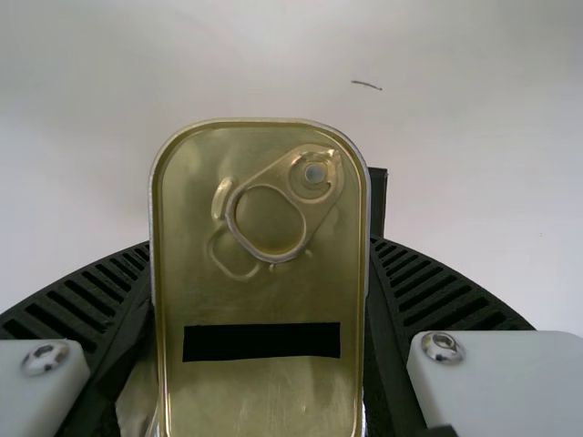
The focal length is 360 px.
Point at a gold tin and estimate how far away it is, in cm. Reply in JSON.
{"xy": [260, 296], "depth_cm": 9.2}
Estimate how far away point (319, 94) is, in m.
0.237
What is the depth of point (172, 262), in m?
0.090
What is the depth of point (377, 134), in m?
0.247
